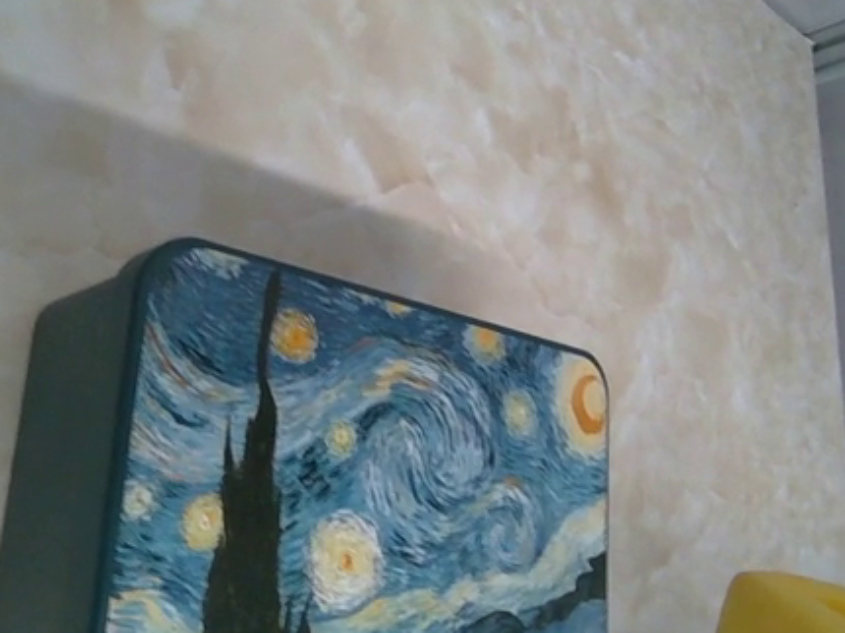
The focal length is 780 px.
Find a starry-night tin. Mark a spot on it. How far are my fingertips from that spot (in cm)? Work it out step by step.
Where the fingertips would meet: pixel (335, 605), depth ≈ 9.4 cm
Starry-night tin: pixel (305, 537), depth ≈ 17.8 cm
Forward = object depth - fingertip depth = 17.8 - 9.4 = 8.4 cm
Right of the fingertips ≈ -0.6 cm
Down from the fingertips ≈ 1.5 cm
Straight-line distance = √(forward² + right² + down²) = √(8.4² + (-0.6)² + 1.5²) = 8.6 cm
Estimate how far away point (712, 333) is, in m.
0.481
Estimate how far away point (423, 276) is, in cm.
32.2
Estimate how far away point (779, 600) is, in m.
0.083
